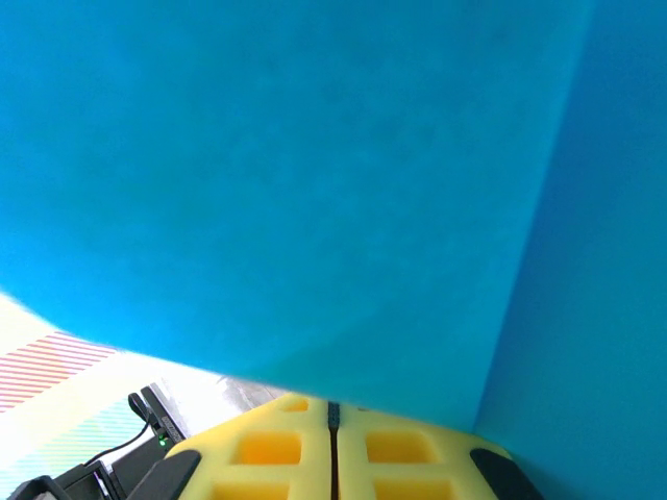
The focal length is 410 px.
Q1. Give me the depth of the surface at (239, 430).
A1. 7.0 cm.

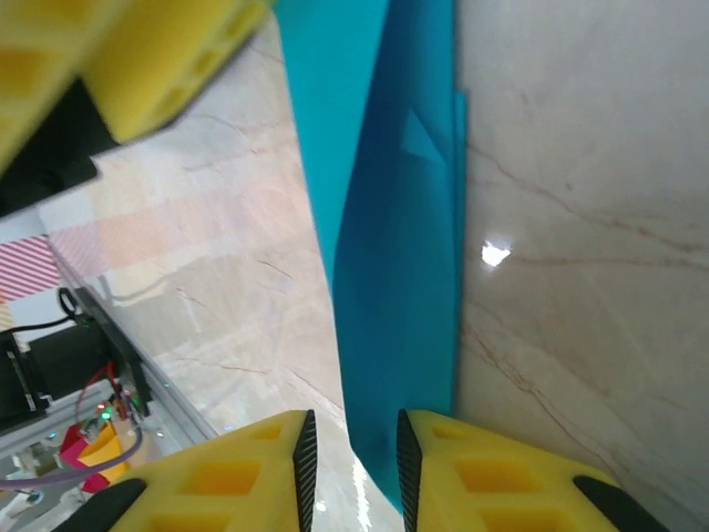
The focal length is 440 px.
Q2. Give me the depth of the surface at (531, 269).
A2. 6.9 cm.

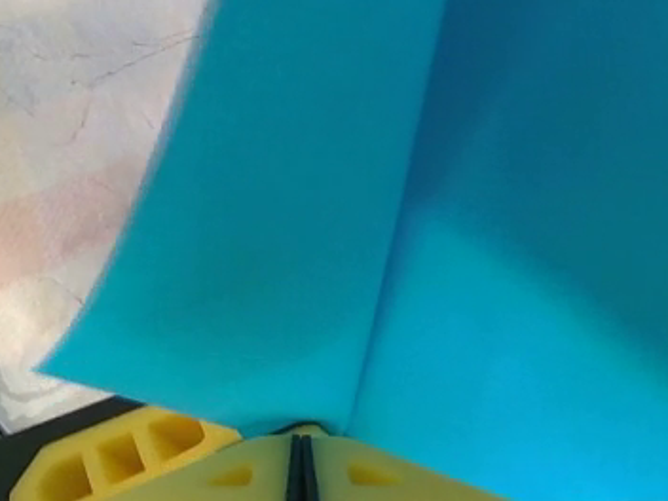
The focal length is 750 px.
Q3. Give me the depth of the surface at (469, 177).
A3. 10.3 cm.

